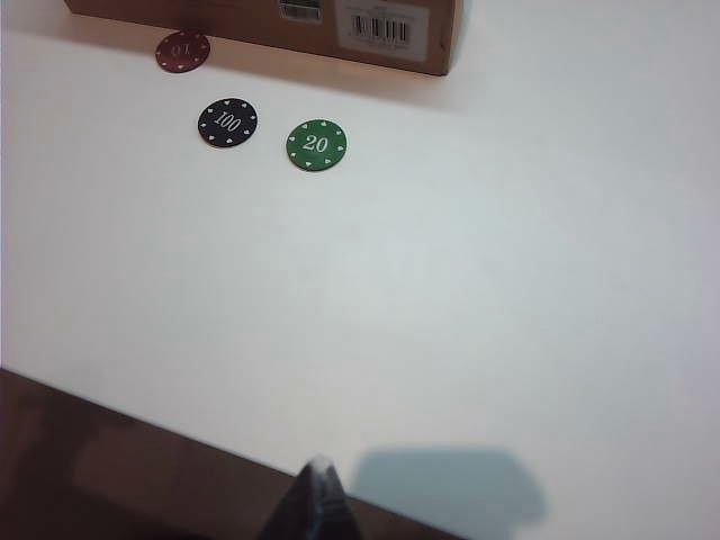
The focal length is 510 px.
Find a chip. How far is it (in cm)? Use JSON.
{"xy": [183, 51], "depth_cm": 36.7}
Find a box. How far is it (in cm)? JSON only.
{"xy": [269, 21], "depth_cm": 34.5}
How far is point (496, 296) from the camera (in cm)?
27.7
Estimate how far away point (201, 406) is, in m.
0.26
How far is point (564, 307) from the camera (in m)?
0.27
